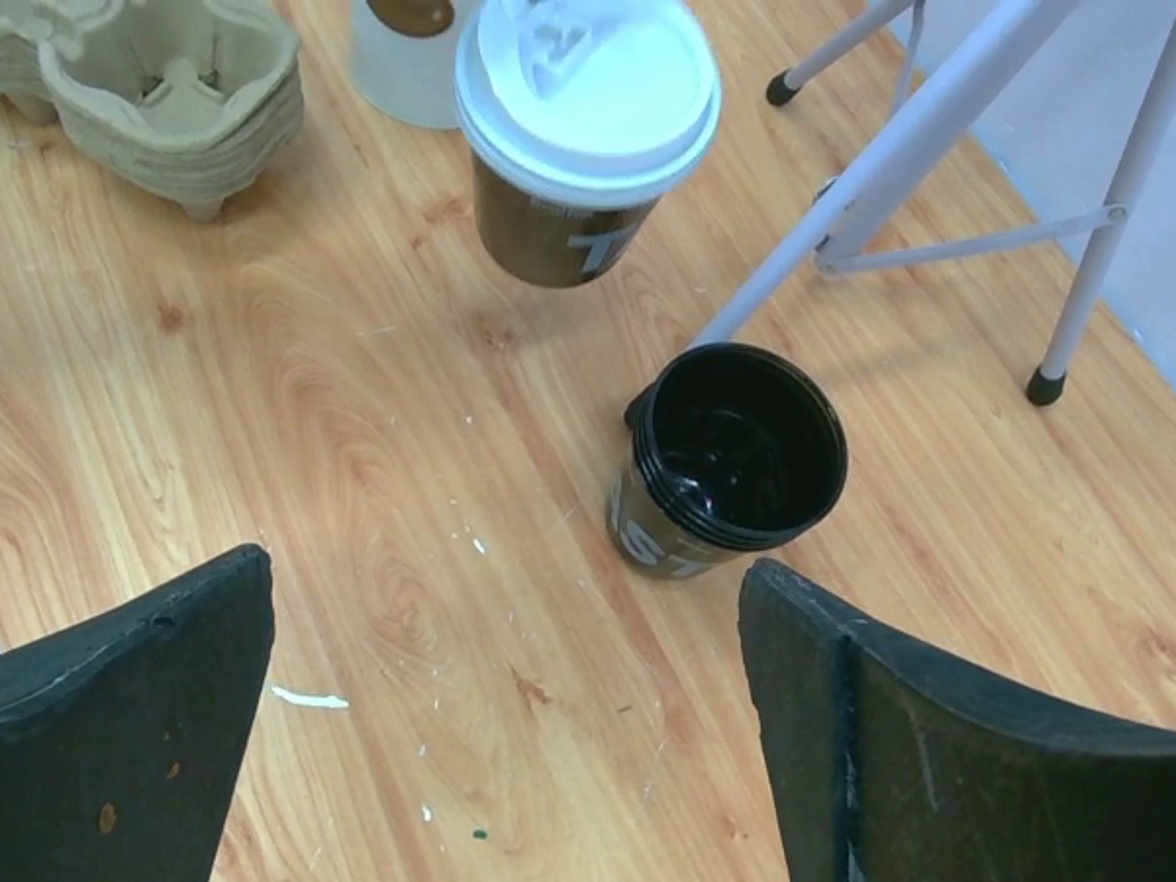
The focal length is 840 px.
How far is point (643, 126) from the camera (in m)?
0.27
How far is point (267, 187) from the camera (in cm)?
48.1
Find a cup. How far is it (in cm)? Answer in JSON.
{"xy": [585, 73], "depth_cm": 27.3}
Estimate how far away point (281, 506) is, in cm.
40.6
